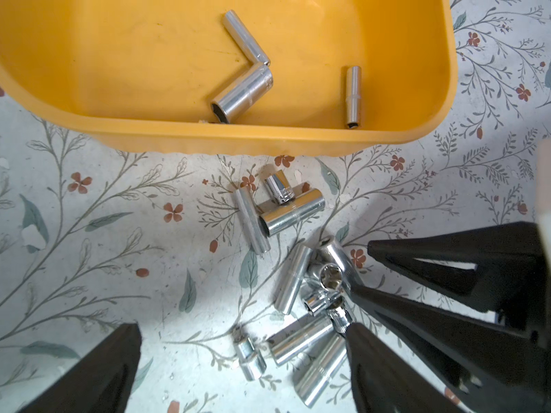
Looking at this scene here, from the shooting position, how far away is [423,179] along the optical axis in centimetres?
21.9

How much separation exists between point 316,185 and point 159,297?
13.6cm

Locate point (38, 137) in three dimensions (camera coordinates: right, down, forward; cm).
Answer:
(-15.5, -4.2, 13.3)

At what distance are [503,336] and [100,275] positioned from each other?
214 mm

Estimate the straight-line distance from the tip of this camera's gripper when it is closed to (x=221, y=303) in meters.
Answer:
0.069

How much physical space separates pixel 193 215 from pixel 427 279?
16.8 cm

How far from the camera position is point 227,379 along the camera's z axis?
154 millimetres

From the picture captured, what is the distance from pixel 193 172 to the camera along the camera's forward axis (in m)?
0.160

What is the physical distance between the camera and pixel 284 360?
0.164m

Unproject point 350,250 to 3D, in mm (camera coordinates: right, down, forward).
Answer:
(57, 32, 190)

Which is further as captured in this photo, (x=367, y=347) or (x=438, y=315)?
(x=438, y=315)

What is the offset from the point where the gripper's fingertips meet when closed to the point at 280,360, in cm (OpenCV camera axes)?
(1.4, 5.0, 6.8)

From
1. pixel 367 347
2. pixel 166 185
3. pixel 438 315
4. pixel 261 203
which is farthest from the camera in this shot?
pixel 261 203

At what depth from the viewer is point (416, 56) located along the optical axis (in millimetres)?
174

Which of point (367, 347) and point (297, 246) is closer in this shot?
point (367, 347)

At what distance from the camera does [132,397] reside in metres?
0.136

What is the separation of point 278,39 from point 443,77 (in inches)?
4.57

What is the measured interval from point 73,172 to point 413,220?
0.260m

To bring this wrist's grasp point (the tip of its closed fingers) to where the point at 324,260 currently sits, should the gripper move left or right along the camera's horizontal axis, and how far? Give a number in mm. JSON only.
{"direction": "right", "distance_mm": 47}

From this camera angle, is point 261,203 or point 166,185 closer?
point 166,185

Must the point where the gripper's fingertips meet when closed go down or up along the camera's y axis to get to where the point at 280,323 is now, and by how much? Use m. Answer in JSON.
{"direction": "down", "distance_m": 0.029}

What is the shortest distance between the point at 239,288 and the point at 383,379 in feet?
0.347

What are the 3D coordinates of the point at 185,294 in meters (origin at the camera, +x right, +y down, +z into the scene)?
(-0.062, 0.056, 0.151)

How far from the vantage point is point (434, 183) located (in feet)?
0.728

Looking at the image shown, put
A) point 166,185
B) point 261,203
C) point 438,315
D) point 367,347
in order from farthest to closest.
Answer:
point 261,203
point 166,185
point 438,315
point 367,347

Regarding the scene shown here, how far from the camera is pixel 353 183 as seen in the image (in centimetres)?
19.7

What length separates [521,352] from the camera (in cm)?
11.1
